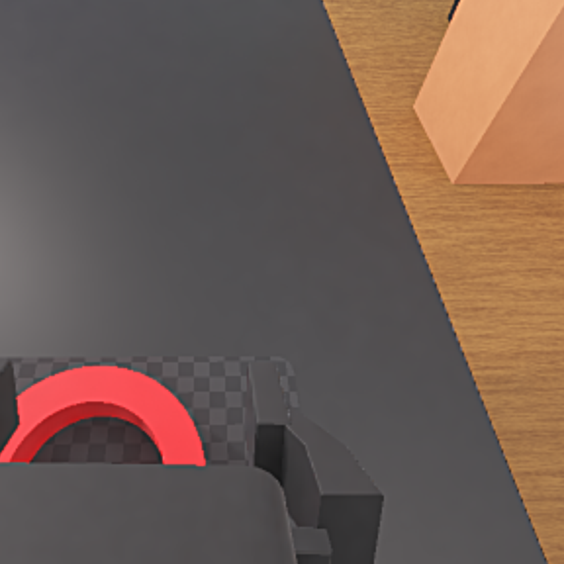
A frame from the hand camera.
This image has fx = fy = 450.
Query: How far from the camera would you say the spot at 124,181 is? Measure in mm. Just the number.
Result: 348
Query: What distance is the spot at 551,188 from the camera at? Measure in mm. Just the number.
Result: 1369
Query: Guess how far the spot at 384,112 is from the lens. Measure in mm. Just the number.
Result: 1476
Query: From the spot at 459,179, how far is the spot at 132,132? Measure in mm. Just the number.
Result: 1112
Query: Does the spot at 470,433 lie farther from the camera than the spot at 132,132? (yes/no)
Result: no
